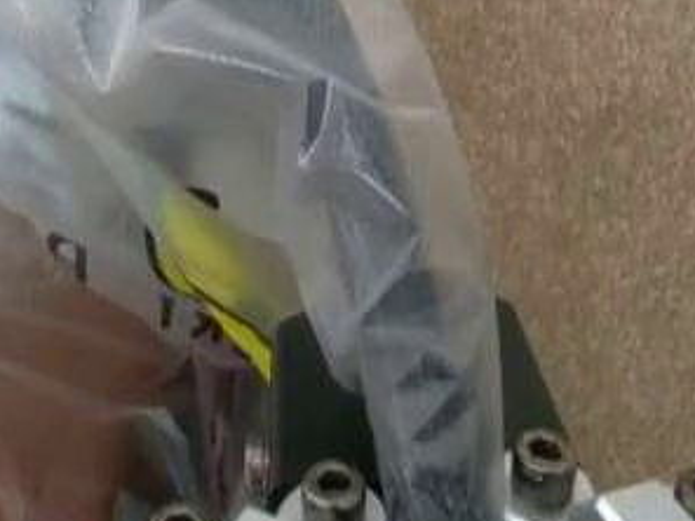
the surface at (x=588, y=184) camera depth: 0.34 meters.
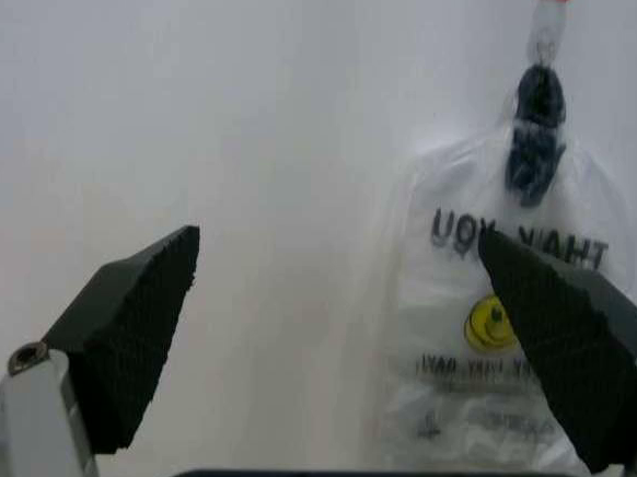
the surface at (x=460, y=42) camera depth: 0.46 meters.
